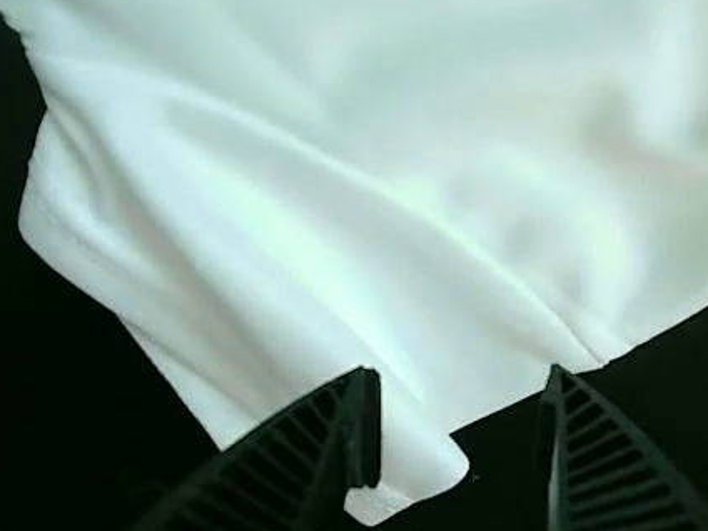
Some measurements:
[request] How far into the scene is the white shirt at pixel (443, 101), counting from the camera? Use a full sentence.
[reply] The depth of the white shirt at pixel (443, 101) is 17.4cm.
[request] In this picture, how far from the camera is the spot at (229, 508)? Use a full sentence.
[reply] The depth of the spot at (229, 508) is 9.6cm.
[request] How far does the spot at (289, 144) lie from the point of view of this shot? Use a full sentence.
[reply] The distance between the camera and the spot at (289, 144) comes out to 17.4cm.
